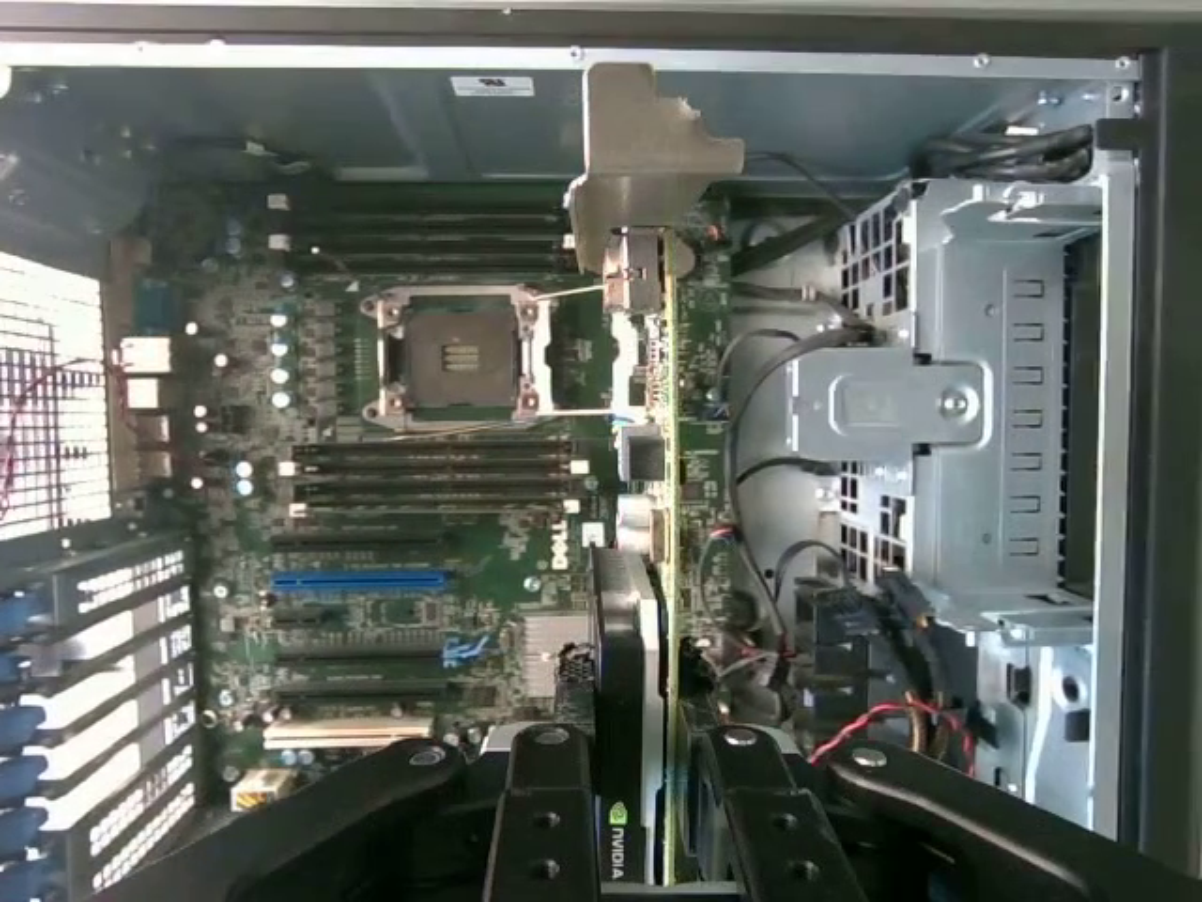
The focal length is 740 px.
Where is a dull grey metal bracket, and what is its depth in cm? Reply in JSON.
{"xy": [866, 403], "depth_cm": 31.9}
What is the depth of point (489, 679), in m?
0.399
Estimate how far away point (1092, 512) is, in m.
0.316
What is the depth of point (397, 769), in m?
0.095
